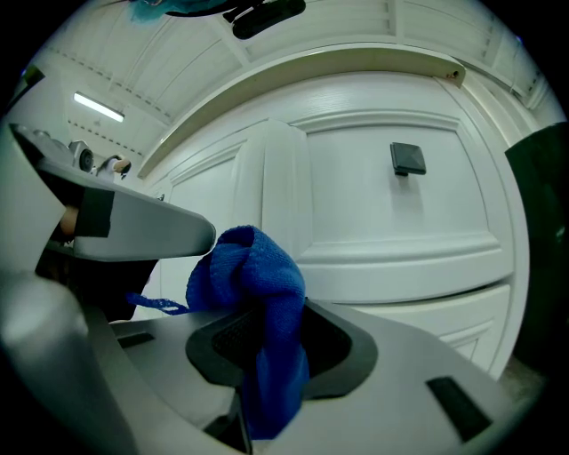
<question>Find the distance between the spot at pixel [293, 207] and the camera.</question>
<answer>Around 12.3 cm.</answer>
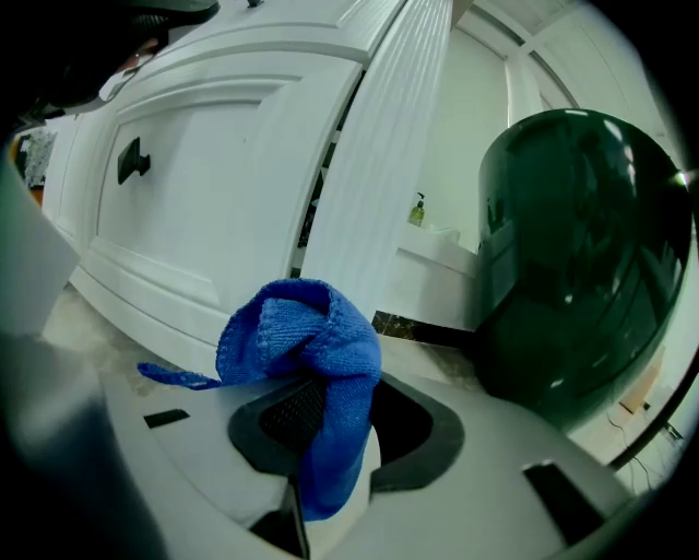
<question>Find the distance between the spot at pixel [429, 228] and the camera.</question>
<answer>Around 68.0 cm.</answer>
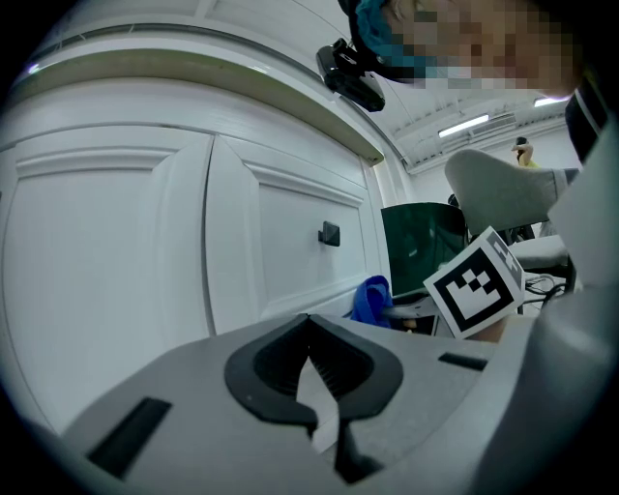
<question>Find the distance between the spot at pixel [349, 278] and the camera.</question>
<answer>Around 22.4 cm.</answer>
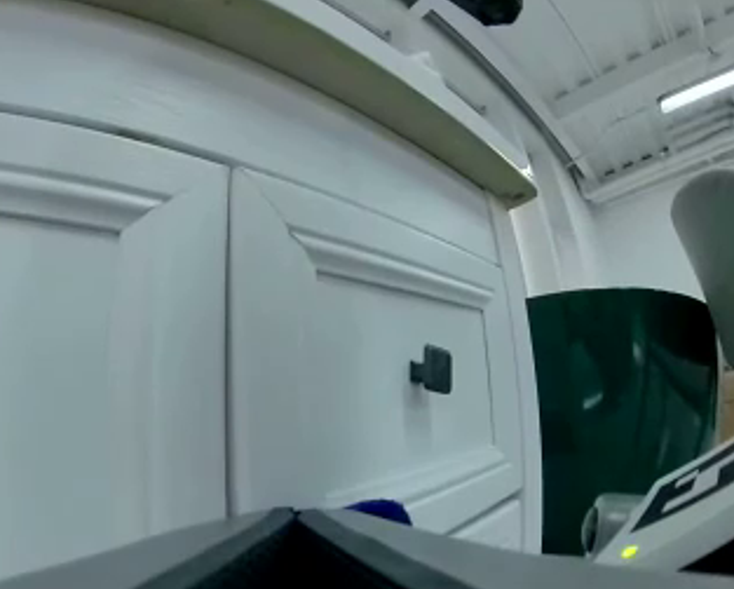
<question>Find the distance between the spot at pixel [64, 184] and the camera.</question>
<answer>Around 11.4 cm.</answer>
